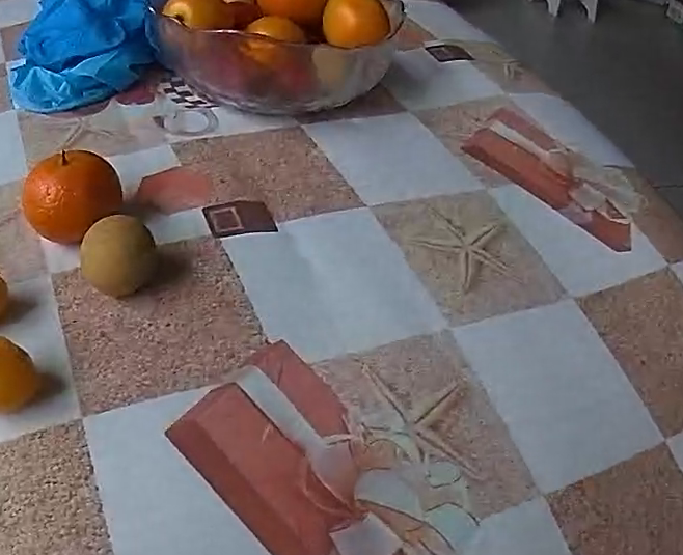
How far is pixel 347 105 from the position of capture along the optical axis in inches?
12.69

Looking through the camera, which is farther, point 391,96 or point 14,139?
point 391,96

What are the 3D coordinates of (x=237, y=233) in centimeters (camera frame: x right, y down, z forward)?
(-3.9, -1.7, 24.0)

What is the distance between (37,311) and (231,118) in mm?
143

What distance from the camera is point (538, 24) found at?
207.6cm

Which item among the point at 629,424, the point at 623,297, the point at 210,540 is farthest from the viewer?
the point at 623,297

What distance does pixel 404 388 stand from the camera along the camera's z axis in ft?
0.662

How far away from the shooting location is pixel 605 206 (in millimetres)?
291

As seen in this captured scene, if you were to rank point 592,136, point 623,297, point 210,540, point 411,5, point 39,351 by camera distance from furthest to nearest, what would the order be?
point 411,5, point 592,136, point 623,297, point 39,351, point 210,540

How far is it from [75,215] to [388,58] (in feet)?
0.565

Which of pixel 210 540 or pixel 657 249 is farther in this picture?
pixel 657 249

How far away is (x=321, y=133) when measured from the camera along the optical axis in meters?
0.300

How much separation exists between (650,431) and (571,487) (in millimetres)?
46

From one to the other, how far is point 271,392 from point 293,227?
7.7 cm

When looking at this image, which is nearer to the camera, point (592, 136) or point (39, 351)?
point (39, 351)

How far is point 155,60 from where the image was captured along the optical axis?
320 mm

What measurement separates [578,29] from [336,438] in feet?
7.839

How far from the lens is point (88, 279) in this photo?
0.201m

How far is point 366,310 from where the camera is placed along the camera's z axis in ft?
0.730

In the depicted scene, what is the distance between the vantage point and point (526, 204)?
28.4 cm

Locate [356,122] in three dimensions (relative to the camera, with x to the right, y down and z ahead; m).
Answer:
(0.011, -0.076, 0.311)

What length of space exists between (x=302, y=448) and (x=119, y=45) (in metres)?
0.227

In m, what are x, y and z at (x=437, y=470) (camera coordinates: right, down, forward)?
(0.030, 0.055, 0.183)
